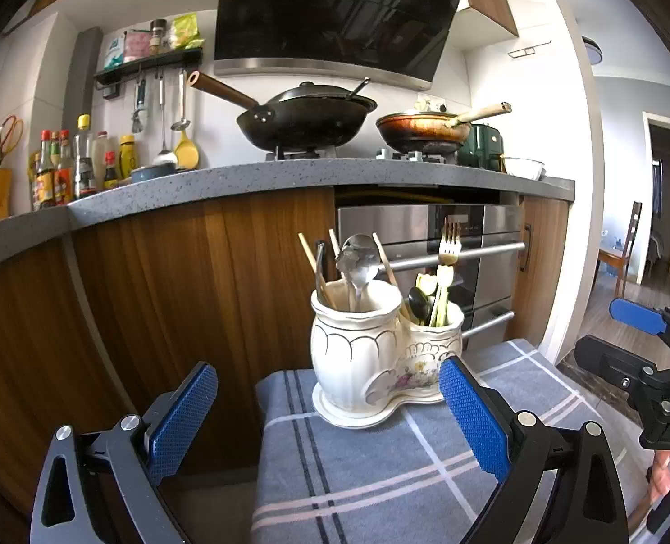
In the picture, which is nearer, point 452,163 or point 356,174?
point 356,174

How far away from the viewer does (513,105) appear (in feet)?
3.02

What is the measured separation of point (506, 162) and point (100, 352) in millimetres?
1392

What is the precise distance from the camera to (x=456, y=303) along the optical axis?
656 mm

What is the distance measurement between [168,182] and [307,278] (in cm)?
28.1

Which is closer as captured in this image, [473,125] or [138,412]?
[138,412]

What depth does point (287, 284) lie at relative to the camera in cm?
47.2

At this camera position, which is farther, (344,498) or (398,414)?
(398,414)

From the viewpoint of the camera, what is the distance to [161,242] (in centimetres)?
36.9

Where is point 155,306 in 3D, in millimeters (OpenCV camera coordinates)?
(-298, 53, 390)

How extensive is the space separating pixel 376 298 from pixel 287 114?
0.48 metres

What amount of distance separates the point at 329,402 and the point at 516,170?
1086 millimetres

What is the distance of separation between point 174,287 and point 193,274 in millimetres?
41

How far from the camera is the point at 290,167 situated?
38.9 centimetres

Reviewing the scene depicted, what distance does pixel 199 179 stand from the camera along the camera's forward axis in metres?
0.34

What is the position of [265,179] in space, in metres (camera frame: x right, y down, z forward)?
(-0.101, -0.136, 0.380)

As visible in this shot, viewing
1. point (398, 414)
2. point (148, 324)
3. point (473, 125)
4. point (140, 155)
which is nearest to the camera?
point (398, 414)

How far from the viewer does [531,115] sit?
0.85 m

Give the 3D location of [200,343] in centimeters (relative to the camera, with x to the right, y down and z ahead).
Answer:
(-23.8, 12.5, 43.9)

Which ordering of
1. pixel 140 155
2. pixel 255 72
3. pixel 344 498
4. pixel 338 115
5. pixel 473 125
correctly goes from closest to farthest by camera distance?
pixel 344 498 < pixel 338 115 < pixel 140 155 < pixel 255 72 < pixel 473 125

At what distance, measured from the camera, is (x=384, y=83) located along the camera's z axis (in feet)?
3.20

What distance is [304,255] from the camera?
46.9 centimetres

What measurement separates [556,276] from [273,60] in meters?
1.36
